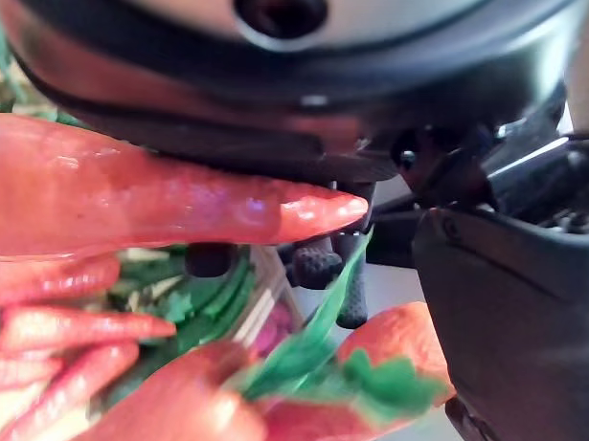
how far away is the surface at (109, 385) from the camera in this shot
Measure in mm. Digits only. 272
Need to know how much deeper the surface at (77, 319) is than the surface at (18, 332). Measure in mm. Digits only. 41
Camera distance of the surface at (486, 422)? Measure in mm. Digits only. 67
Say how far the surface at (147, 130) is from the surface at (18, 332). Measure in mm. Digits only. 267
